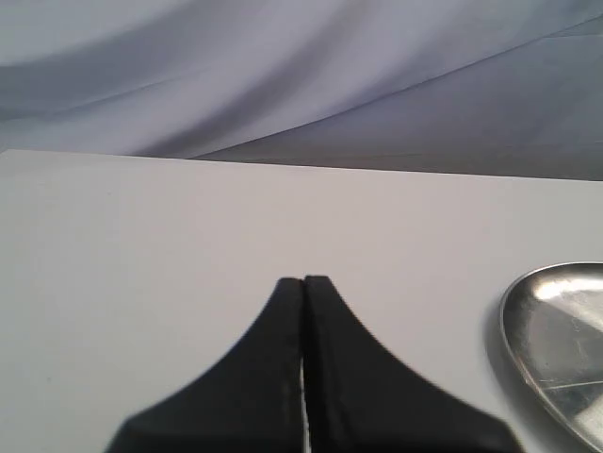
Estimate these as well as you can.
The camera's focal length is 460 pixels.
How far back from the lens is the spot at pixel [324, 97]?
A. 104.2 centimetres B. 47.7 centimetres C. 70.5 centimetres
A
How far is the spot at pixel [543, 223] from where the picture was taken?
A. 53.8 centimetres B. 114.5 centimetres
A
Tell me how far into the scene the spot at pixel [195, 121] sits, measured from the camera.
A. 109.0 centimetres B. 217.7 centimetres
A
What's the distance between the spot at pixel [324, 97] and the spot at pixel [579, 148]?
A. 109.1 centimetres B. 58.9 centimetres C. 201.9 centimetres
B
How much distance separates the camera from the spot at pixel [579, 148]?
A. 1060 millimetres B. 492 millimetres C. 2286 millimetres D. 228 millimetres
A
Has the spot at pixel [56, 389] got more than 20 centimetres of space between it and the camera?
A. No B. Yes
B
